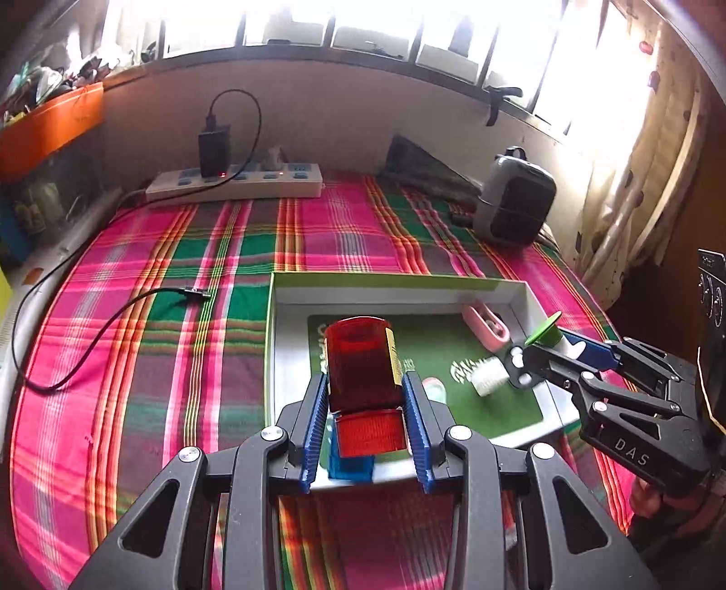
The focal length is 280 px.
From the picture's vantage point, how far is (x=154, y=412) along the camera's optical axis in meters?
0.14

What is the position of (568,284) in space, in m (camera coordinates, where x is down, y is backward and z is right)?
(-0.039, -0.367, 0.338)

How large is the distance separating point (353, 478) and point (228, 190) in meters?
0.36

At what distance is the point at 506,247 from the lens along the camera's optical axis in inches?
15.07

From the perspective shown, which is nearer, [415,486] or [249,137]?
[415,486]

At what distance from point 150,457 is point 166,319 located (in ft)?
0.37

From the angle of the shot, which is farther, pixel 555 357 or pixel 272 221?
pixel 272 221

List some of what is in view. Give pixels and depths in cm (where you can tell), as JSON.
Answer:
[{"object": "red translucent bottle", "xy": [363, 363], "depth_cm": 10.9}, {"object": "white power strip", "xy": [236, 183], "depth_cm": 31.7}, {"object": "cable", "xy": [91, 344]}]

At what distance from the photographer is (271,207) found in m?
0.33

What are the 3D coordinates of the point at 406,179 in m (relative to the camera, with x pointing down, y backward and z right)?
(-0.227, -0.452, 0.077)

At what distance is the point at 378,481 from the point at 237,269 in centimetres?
21.4

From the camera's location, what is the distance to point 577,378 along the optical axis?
0.12 metres

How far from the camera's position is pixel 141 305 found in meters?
0.19

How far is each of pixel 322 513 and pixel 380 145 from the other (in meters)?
0.50

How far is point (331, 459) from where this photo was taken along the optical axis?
11.5 cm

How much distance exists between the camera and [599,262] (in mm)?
443

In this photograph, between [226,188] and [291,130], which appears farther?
[291,130]

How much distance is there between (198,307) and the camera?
20.5 cm
